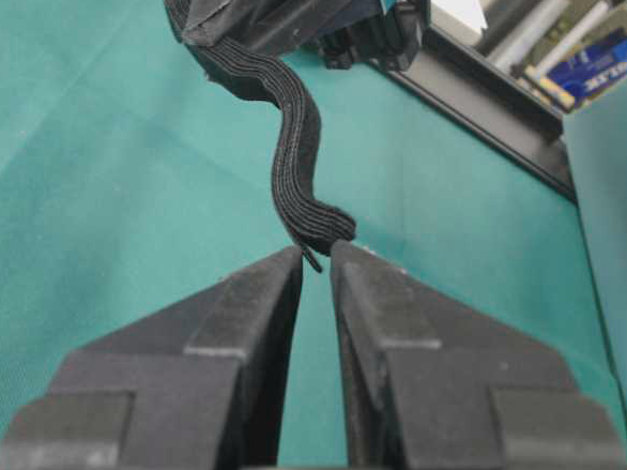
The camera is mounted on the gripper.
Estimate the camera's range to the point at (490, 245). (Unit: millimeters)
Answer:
The depth of the point at (490, 245) is 588 mm.
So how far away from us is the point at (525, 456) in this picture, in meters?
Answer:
The point at (525, 456) lies at roughly 0.079 m from the camera.
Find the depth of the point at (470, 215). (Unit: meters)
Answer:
The distance between the lens and the point at (470, 215) is 0.600 m.
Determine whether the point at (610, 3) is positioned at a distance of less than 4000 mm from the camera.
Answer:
Yes
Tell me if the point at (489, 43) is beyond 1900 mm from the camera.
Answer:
Yes
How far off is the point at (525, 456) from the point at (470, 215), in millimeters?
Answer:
The vector from the point at (470, 215) to the point at (525, 456) has a length of 534 mm.
